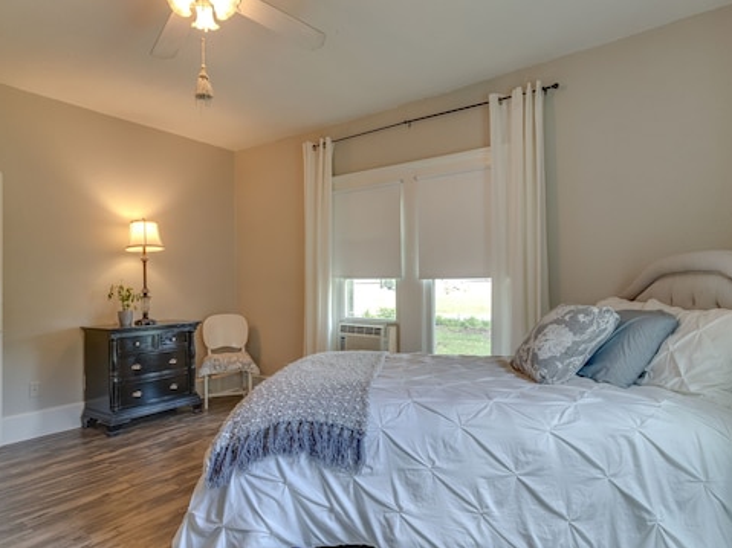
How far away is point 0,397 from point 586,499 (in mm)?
3752

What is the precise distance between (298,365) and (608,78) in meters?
2.60

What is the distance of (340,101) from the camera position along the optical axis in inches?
147

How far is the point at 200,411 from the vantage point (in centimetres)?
408

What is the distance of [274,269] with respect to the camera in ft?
15.4

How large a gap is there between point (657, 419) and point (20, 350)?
4.06 metres

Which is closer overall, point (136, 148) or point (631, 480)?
point (631, 480)

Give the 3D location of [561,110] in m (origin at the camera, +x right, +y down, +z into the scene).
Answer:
(1.30, -1.09, 3.12)

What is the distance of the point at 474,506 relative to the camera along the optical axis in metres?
1.59

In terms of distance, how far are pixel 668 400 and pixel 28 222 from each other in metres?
4.22

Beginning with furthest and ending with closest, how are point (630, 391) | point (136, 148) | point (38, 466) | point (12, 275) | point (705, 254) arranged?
point (136, 148) → point (12, 275) → point (38, 466) → point (705, 254) → point (630, 391)

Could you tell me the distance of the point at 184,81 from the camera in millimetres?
3318

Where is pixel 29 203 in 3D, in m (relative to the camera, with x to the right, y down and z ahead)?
(-2.63, -0.55, 3.45)

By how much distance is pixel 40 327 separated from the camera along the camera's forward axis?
3.47m

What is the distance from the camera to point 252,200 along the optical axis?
4.87m

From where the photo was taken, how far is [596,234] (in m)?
2.98

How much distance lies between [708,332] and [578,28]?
1908 mm

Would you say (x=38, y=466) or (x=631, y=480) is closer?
(x=631, y=480)

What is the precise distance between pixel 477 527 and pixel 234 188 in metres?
4.32

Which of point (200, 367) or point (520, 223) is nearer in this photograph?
point (520, 223)

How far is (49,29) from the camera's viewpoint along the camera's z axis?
2602mm

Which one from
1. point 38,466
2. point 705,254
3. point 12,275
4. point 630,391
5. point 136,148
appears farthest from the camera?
point 136,148

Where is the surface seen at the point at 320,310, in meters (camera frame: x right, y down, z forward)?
(-0.43, 0.34, 4.14)
